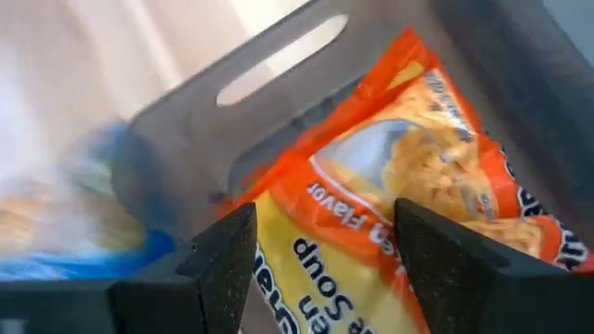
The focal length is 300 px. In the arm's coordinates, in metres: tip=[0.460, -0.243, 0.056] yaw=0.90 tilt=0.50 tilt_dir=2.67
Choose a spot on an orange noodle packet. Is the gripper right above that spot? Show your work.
Orange noodle packet: at (390, 186)
Where the gripper would land: (325, 217)
Offset right in the image ≈ 0.022 m
Offset up in the image ≈ 0.011 m
Image right, in the arm's axes = (cos(yaw), sin(yaw)) = (cos(0.90), sin(0.90)) = (0.622, 0.783)
Image up, in the arm's axes = (-sin(yaw), cos(yaw)) = (-0.783, 0.622)
Move = offset right × image right + offset up × image up = 0.022 × (0.622, 0.783) + 0.011 × (-0.783, 0.622) = (0.005, 0.024) m
Goal = tip + move = (0.460, -0.243) + (0.005, 0.024) = (0.465, -0.219) m
Length of the move = √(0.005² + 0.024²) = 0.025 m
Lined up (within 0.02 m)? 0.025 ≥ 0.02, so no
